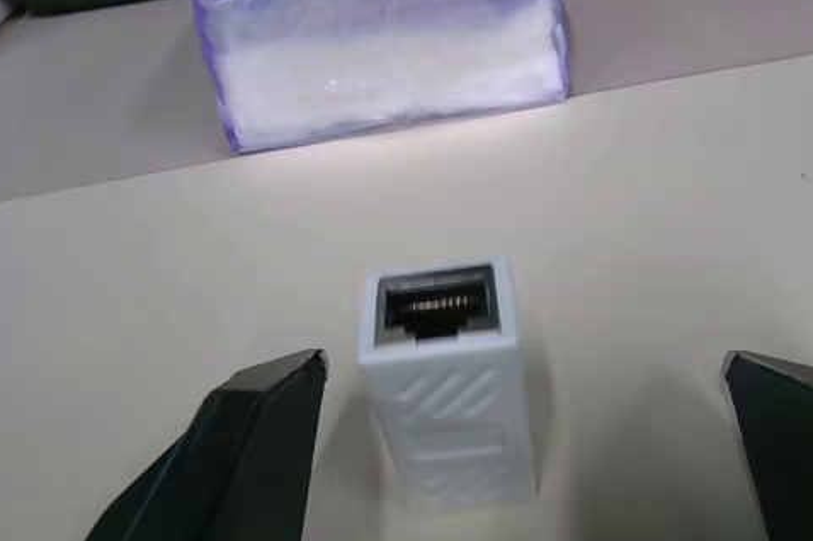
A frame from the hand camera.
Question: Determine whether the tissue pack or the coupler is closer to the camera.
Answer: The coupler is closer to the camera.

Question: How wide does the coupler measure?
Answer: Maybe 20 millimetres.

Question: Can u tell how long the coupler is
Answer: around 35 millimetres

